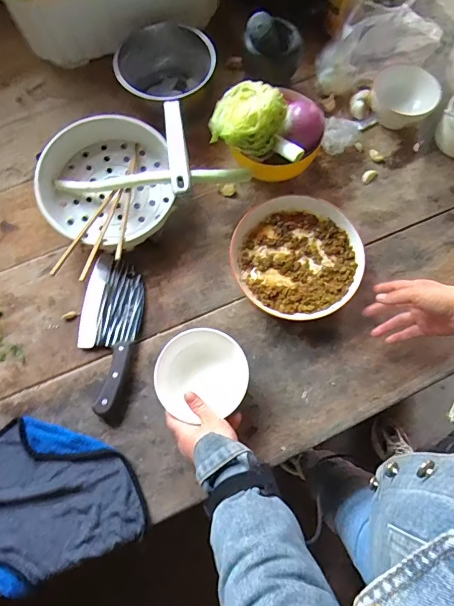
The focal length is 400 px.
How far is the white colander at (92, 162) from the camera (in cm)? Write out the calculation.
Opposite edges: (33, 186), (171, 186)
Actual span: about 22.6 cm
Span in the image = 171 - 33 = 138 px
Distance from the camera = focal length * actual span / span in the image = 400 * 22.6 / 138 = 65.5 cm
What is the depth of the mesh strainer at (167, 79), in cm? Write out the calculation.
Opposite edges: (119, 47), (189, 185)
Actual span: about 25.8 cm
Span in the image = sqrt((189 - 119)^2 + (185 - 47)^2) = 155 px
Distance from the camera = focal length * actual span / span in the image = 400 * 25.8 / 155 = 66.6 cm
